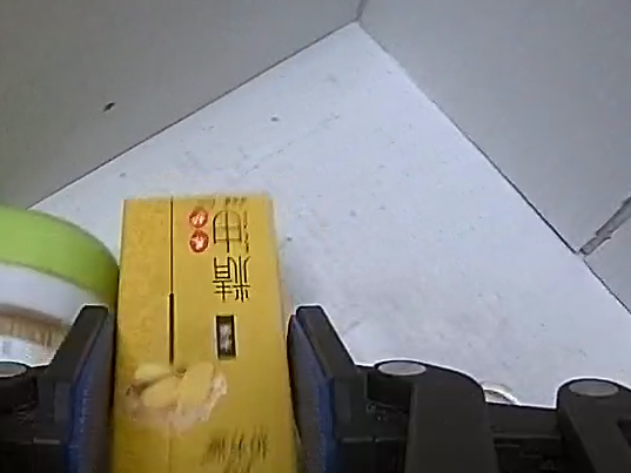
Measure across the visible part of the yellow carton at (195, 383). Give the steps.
Actual size ~ 2.6 cm
Edge pixels: (118, 383), (288, 383)
Apparent size = 288 - 118 = 170 px
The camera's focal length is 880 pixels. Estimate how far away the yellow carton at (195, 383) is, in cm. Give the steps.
Depth = focal length * actual size / apparent size = 880 * 2.6 / 170 = 13.5 cm
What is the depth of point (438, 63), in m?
0.252
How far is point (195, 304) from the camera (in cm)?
14.1
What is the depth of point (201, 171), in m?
0.238
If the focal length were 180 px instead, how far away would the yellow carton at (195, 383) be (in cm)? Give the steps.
Depth = focal length * actual size / apparent size = 180 * 2.6 / 170 = 2.8 cm
